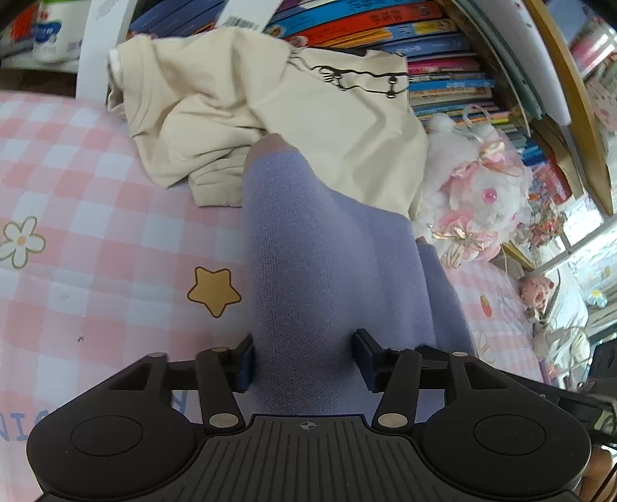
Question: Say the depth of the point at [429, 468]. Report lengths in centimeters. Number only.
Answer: 4.4

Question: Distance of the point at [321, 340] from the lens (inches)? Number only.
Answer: 5.1

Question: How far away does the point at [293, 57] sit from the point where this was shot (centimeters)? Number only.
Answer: 21.1

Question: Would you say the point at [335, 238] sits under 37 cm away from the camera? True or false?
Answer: true

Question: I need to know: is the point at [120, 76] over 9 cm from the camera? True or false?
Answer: true

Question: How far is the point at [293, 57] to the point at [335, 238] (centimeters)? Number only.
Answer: 18.1

